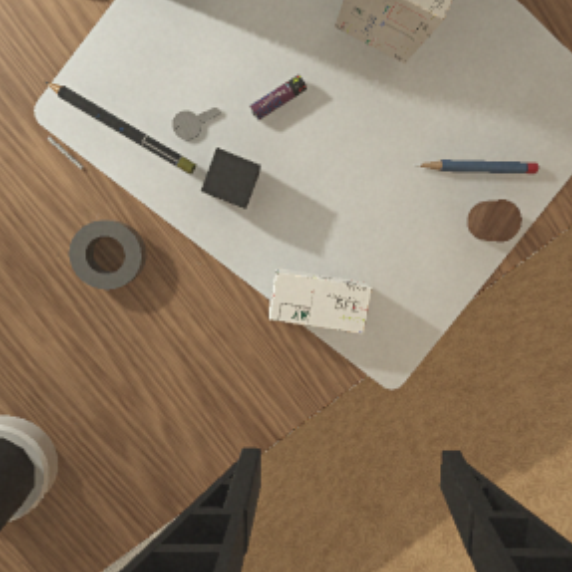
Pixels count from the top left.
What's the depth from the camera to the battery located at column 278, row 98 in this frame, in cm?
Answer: Approximately 40.8 cm.
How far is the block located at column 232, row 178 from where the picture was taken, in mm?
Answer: Approximately 393 mm.
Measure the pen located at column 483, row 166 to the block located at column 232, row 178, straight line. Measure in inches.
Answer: Approximately 8.8 in.
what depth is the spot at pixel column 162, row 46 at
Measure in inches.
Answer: Approximately 16.2 in.
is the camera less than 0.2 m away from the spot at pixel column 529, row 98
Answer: Nope.
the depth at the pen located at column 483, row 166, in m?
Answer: Approximately 0.426 m.
